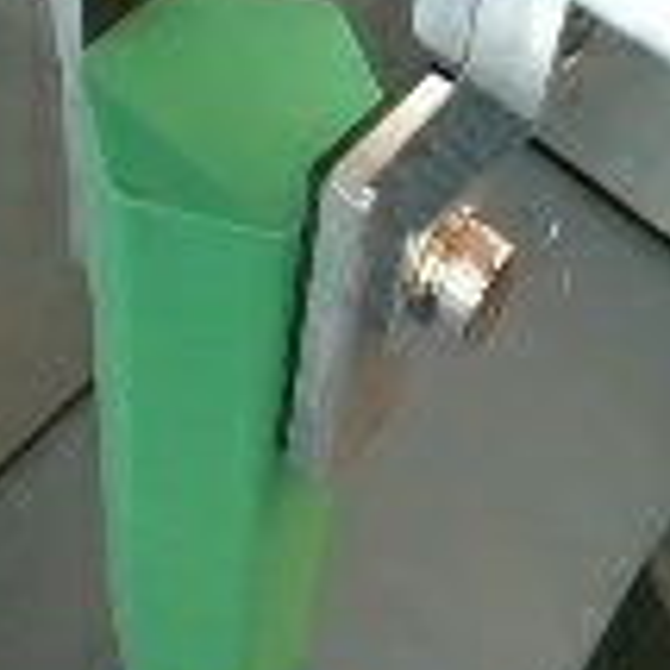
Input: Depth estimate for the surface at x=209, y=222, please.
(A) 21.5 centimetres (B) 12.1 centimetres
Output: B
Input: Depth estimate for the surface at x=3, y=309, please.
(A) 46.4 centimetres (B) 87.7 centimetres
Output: A
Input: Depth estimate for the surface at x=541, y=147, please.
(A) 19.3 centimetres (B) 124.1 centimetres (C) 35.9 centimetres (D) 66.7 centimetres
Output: D
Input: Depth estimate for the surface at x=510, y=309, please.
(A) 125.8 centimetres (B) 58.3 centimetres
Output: B
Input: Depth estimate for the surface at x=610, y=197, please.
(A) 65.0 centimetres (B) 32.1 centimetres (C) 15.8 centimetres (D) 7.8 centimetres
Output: A
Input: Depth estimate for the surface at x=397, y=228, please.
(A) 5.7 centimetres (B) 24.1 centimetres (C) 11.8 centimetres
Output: C
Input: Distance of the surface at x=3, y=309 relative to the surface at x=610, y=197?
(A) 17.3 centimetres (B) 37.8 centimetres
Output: B
